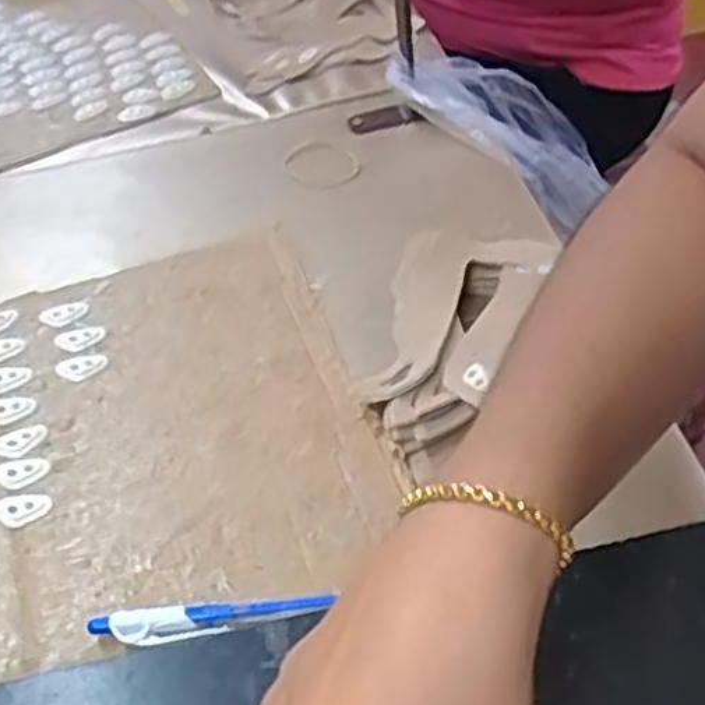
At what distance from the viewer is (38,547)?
0.387m

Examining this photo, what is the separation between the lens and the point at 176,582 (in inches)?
14.52

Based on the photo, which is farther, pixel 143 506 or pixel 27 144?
pixel 27 144

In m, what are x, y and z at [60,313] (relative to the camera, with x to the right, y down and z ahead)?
(-0.151, -0.020, 0.496)

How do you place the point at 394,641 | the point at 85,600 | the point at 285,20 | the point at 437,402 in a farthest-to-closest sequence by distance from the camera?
the point at 285,20
the point at 437,402
the point at 85,600
the point at 394,641

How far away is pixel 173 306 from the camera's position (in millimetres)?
492

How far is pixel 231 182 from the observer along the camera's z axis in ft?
1.905

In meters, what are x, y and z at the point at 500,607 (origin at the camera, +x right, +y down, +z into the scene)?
(0.036, 0.063, 0.226)

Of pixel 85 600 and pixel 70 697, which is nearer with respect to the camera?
pixel 70 697

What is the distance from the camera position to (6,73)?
0.709 m

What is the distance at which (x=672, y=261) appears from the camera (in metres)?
0.320

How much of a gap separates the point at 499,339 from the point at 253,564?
0.494 feet

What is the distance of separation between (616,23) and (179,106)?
0.411m

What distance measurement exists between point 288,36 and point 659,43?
36.9 centimetres

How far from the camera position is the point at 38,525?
0.396 metres

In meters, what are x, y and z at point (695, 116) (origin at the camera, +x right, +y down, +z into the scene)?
(0.126, -0.086, 0.352)

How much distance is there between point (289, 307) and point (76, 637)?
20.0cm

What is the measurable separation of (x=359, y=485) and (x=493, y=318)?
105 mm

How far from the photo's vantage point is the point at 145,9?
75.7cm

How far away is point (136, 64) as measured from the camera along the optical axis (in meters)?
0.693

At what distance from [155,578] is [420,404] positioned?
0.134 metres

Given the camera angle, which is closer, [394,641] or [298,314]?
[394,641]

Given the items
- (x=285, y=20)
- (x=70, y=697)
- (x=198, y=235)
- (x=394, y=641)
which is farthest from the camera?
(x=285, y=20)
